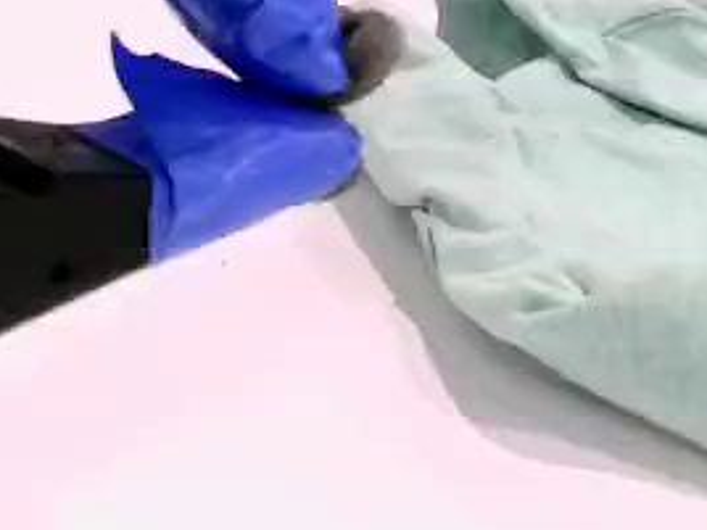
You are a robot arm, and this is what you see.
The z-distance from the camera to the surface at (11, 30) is 14.4 in.
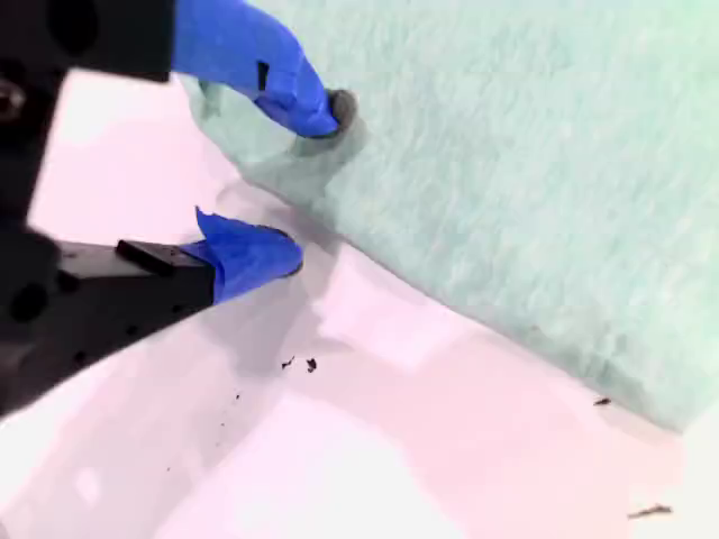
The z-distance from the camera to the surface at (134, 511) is 6.1 in.
